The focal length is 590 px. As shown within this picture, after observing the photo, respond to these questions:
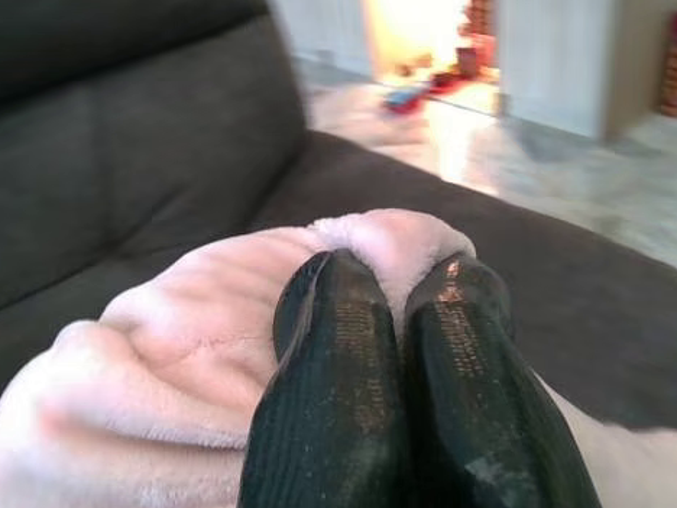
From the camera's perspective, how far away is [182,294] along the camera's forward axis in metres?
0.106

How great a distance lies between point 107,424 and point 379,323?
0.151 ft

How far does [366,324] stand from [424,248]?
0.098ft

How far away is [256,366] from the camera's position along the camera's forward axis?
9.5cm

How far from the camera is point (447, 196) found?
67.4 centimetres

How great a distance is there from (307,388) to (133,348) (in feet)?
0.159

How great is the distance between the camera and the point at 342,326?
0.068 metres

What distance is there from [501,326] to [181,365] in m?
0.051

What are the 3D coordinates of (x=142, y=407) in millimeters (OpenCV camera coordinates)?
(-29, 23, 88)

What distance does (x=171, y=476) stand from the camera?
3.31 inches

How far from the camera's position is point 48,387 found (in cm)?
9.4

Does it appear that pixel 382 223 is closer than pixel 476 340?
No

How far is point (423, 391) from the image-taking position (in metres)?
0.066

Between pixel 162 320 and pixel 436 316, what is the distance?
5.2 centimetres

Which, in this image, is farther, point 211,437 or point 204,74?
point 204,74

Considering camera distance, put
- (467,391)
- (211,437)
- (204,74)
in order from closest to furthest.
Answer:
1. (467,391)
2. (211,437)
3. (204,74)

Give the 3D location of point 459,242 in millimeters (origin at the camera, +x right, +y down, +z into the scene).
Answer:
(21, -2, 104)

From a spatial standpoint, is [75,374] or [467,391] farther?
[75,374]

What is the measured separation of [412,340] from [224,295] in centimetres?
4.6

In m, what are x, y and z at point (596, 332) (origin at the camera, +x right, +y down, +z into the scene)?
(0.209, 0.063, 0.477)

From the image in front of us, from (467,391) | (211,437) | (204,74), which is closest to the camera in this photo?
(467,391)

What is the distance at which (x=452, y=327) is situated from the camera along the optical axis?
2.70 inches

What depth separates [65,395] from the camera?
91 millimetres
